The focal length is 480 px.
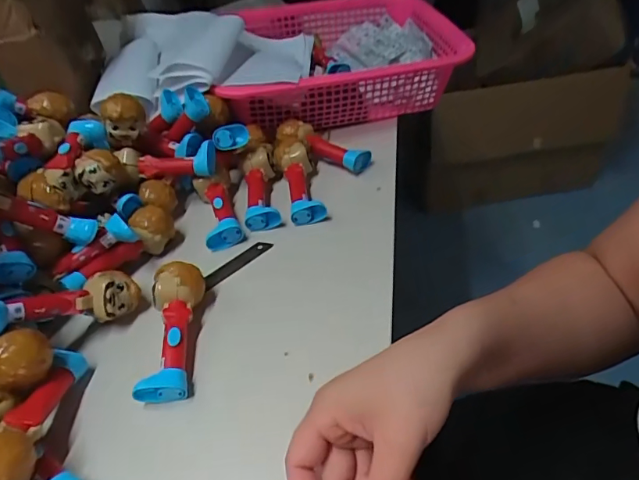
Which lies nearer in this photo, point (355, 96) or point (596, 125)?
point (355, 96)

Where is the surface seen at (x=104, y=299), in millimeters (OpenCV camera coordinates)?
(-182, 51, 404)

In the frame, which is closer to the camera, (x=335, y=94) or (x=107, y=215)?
(x=107, y=215)

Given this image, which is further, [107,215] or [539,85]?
[539,85]

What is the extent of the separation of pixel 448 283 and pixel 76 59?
1.489 metres

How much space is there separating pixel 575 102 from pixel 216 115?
1.333m

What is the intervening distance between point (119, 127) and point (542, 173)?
1.495 metres

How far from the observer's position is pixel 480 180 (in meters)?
1.576

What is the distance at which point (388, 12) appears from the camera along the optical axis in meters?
0.813

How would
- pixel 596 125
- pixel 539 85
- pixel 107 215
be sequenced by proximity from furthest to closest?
pixel 596 125
pixel 539 85
pixel 107 215

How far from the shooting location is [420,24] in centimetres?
75.1

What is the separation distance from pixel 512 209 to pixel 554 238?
237mm

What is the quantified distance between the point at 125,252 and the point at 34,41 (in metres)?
0.255

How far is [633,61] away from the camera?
59.49 inches

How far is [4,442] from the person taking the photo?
0.293 meters

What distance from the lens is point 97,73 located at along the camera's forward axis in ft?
2.248

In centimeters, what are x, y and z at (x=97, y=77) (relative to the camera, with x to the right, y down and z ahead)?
(-31.8, -23.3, 68.3)

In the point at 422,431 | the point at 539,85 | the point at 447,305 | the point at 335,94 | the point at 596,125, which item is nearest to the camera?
the point at 422,431

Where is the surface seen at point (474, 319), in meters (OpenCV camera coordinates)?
(0.102, 0.052, 0.313)

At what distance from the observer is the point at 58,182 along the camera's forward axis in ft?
1.441

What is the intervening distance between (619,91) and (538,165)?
333 millimetres

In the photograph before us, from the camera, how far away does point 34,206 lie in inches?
16.17

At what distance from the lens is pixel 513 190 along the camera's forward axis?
1.661 meters
